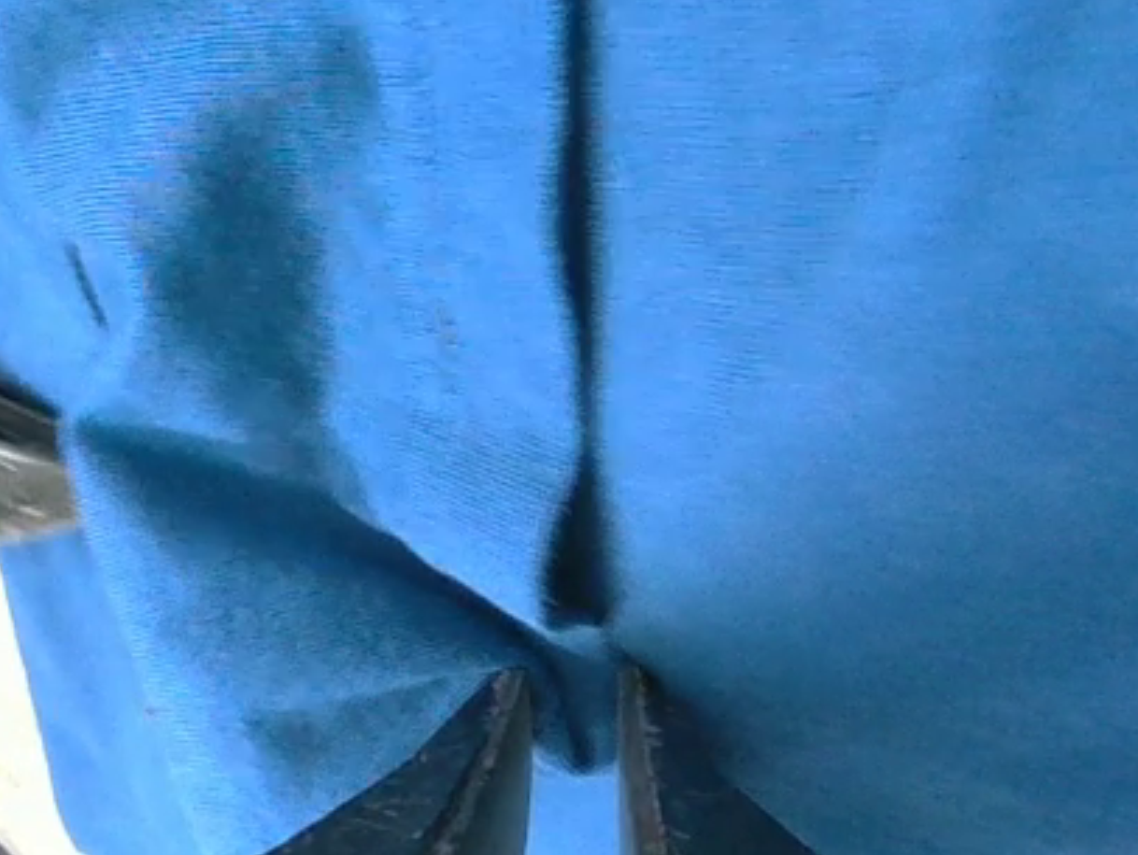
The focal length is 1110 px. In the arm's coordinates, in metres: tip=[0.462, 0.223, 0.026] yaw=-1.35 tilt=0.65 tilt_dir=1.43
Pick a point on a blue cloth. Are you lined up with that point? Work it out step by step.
Blue cloth: at (917, 323)
Spot straight below the gripper: (605, 665)
Error right in the image ≈ 0.034 m
Error up in the image ≈ 0.060 m
Image right, in the arm's axes = (cos(yaw), sin(yaw)) = (cos(-1.35), sin(-1.35)) = (0.219, -0.976)
Image up, in the arm's axes = (-sin(yaw), cos(yaw)) = (0.976, 0.219)
Move = error right × image right + error up × image up = 0.034 × (0.219, -0.976) + 0.060 × (0.976, 0.219) = (0.066, -0.020) m
Target = tip + move = (0.462, 0.223) + (0.066, -0.020) = (0.528, 0.203) m
Distance to move = √(0.066² + (-0.020)²) = 0.069 m
Lined up (within 0.02 m)? 0.069 ≥ 0.02, so no
